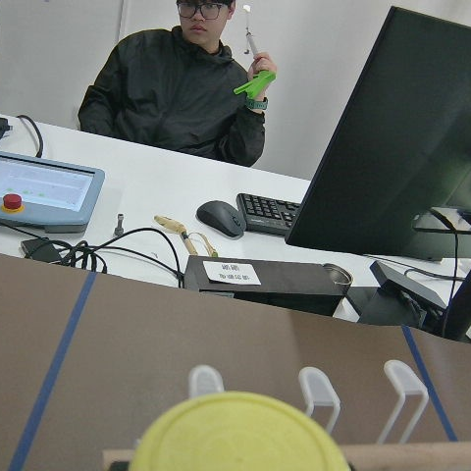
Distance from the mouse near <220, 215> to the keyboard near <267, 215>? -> About 4.8 inches.
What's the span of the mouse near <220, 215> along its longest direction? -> About 4.0 inches.
